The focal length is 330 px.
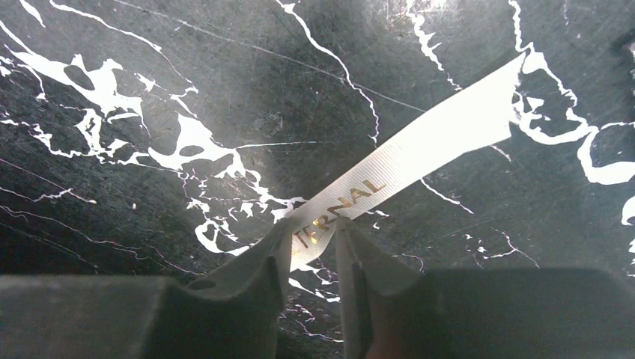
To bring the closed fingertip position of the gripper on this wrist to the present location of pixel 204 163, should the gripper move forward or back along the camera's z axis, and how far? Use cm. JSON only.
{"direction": "back", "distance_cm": 1.8}

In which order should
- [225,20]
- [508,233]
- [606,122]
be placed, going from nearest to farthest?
[225,20] → [606,122] → [508,233]

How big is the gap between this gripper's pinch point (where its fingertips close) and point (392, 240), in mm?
46

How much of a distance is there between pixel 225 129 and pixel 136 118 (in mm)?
32

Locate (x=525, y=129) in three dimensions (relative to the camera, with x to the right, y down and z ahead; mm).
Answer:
(79, -20, 123)

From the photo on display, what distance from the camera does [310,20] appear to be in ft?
0.327

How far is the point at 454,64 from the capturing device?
0.108 m

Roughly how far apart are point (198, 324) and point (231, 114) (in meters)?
0.090

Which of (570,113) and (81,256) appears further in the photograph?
(81,256)

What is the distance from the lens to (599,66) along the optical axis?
0.356 feet

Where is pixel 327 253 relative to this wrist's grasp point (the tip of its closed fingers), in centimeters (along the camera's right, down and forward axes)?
(1.3, 1.8, 1.5)

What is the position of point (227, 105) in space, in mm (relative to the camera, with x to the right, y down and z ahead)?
(-32, -28, 116)

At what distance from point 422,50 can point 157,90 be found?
0.299 feet

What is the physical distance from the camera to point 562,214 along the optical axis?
0.149 m

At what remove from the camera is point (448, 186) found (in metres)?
0.139

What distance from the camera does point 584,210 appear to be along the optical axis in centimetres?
14.8

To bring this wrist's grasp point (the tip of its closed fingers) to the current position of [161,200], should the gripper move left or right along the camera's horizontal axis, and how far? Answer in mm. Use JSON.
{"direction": "left", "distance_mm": 61}

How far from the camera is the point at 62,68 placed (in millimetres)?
107

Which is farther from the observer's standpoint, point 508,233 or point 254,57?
point 508,233

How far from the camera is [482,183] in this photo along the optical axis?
138mm

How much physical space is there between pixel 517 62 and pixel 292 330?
0.190 meters

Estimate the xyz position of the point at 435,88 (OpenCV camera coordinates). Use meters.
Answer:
(0.041, -0.033, 0.113)

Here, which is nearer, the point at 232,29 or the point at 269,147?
the point at 232,29

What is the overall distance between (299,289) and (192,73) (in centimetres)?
12.6

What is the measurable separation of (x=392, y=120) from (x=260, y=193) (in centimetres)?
6.2

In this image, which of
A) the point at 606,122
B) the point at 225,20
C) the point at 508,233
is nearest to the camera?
the point at 225,20

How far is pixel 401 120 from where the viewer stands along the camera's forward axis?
12.0 cm
